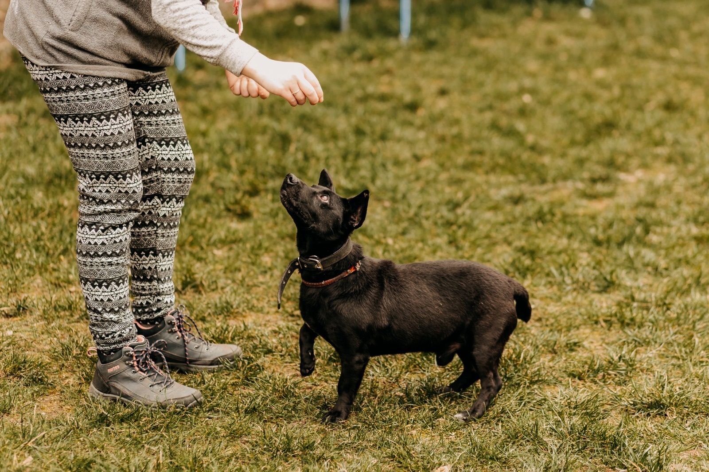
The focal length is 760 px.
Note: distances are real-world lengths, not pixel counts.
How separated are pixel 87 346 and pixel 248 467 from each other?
133cm

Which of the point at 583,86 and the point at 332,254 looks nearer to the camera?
the point at 332,254

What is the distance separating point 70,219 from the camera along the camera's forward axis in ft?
17.0

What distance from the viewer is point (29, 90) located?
7062 millimetres

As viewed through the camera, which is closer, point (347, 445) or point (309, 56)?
point (347, 445)

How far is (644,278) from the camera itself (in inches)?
196

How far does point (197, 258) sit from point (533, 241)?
2.35m

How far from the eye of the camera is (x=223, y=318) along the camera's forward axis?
14.1 ft

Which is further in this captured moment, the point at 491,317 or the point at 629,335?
the point at 629,335

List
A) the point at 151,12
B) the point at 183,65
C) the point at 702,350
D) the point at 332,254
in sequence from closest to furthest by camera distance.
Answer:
the point at 151,12 < the point at 332,254 < the point at 702,350 < the point at 183,65

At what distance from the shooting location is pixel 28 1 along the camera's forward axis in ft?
9.25

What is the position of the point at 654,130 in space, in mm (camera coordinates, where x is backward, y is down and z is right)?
(-7254, -1012, 2876)

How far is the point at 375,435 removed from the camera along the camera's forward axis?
323 cm

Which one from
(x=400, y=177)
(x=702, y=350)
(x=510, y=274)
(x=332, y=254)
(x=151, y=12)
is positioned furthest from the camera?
(x=400, y=177)

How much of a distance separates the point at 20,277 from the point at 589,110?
5561 mm

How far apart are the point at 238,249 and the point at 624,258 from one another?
264cm

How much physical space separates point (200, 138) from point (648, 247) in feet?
12.1

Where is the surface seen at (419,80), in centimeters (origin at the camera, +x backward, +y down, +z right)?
(-816, -167, 70)

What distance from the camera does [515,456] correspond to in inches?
122

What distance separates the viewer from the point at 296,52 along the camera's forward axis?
8727mm

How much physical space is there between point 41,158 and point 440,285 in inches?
150

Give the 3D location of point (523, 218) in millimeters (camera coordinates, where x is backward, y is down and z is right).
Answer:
(-5836, -135, 1299)

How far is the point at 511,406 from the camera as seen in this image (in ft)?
11.5
